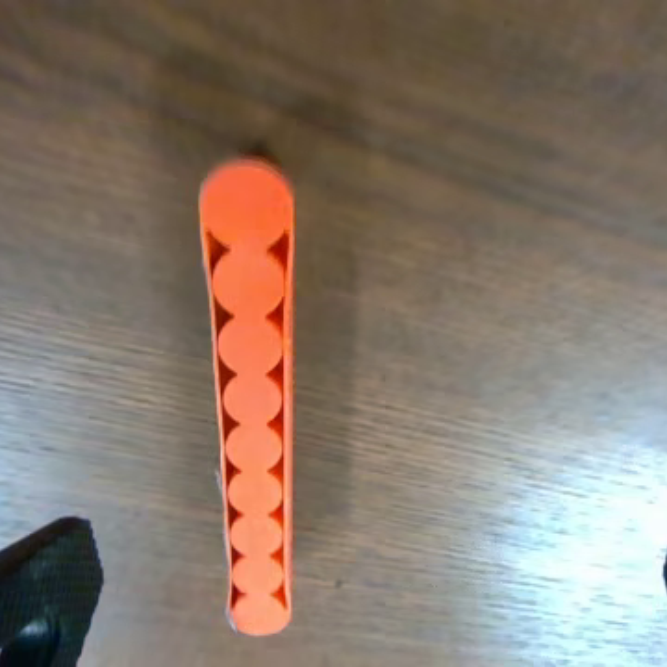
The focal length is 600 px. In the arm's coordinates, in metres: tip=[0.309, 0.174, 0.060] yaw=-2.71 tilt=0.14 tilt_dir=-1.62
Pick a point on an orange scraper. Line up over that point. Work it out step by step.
Orange scraper: at (247, 201)
Going straight down, the gripper lands at: (368, 373)
Offset right in the picture ≈ -0.025 m
Offset up in the picture ≈ 0.049 m
Picture right, in the arm's axes = (cos(yaw), sin(yaw)) = (cos(-2.71), sin(-2.71)) = (-0.908, -0.418)
Picture up, in the arm's axes = (-sin(yaw), cos(yaw)) = (0.418, -0.908)
Move = offset right * picture right + offset up * picture up = -0.025 * (-0.908, -0.418) + 0.049 * (0.418, -0.908) = (0.043, -0.034) m
New position = tip + move = (0.309, 0.174) + (0.043, -0.034) = (0.352, 0.140) m
Length of the move = sqrt(0.043^2 + (-0.034)^2) = 0.055 m
Lined up before the move (within 0.02 m)? 0.055 >= 0.02, so no
